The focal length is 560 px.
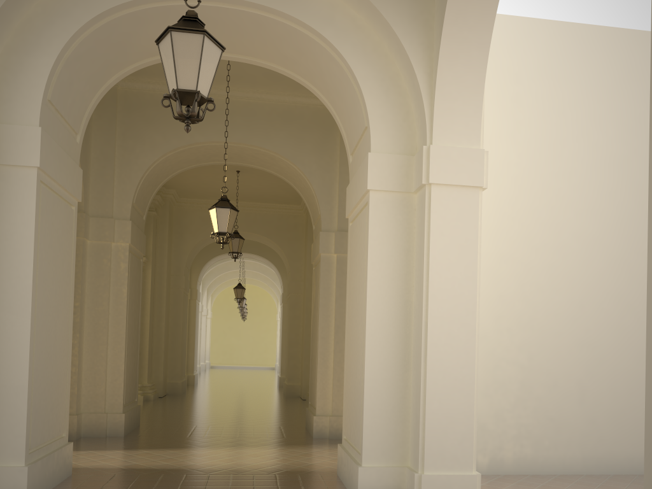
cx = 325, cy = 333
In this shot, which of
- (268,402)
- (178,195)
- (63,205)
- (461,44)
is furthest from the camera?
(178,195)

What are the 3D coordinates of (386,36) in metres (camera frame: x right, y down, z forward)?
(0.69, -3.35, 6.29)

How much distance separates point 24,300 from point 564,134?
7.56 metres

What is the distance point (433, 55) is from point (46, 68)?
4.18 m

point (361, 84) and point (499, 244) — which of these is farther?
point (499, 244)

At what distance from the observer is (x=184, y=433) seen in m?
10.8

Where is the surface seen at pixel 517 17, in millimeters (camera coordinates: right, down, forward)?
(2807, -4635, 8180)

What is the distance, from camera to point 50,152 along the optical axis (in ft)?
20.3

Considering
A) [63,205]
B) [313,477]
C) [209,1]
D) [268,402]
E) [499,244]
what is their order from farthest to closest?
[268,402] → [499,244] → [313,477] → [63,205] → [209,1]

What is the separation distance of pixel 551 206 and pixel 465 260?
292 centimetres

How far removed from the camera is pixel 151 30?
22.0 ft

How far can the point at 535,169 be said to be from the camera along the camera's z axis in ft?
26.8

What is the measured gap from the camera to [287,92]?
10.7 m

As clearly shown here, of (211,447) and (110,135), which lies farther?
(110,135)

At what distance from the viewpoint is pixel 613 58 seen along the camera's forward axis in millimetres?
8371

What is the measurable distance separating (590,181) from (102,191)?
8.27 meters

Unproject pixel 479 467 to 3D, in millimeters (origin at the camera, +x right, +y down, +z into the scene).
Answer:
(2187, 1917, 7963)

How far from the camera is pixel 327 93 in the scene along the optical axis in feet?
24.4

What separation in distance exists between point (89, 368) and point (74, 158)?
4300 mm

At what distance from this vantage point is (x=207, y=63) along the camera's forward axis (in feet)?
13.2

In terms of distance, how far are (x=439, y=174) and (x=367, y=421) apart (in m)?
2.85

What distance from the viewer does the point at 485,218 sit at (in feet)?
26.4

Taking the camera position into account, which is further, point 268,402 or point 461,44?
point 268,402
